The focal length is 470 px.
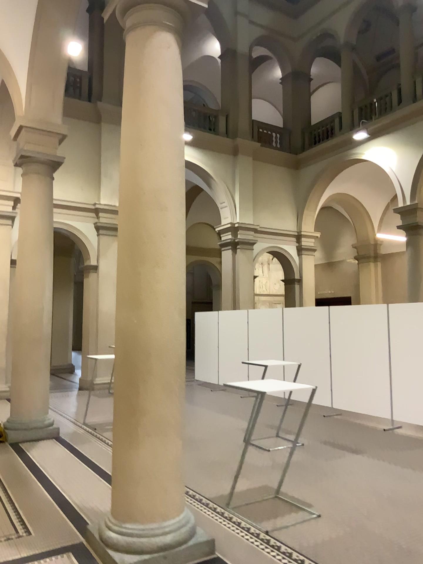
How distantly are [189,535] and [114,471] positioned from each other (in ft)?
2.25

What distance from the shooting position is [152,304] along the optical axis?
3.36 m

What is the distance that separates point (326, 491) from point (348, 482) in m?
0.34

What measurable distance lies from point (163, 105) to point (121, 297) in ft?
4.83

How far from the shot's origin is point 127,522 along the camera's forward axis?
3293mm

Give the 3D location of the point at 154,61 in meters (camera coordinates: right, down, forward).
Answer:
(-0.43, -1.63, 3.56)

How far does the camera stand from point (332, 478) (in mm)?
4824

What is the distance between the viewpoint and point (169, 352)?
3365 millimetres

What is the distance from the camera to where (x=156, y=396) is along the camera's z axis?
130 inches

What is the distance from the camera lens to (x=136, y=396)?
10.9 feet

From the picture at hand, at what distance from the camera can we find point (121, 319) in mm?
3451

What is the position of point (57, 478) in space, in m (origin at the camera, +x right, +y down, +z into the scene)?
(-1.60, 2.11, 4.89)

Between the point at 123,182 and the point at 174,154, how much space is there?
441 millimetres

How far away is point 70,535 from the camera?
3.62 m

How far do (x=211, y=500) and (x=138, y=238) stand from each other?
2.55 metres

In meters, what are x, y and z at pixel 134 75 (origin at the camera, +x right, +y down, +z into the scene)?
(-0.60, -1.57, 3.66)

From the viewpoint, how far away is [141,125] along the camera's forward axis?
3535 mm
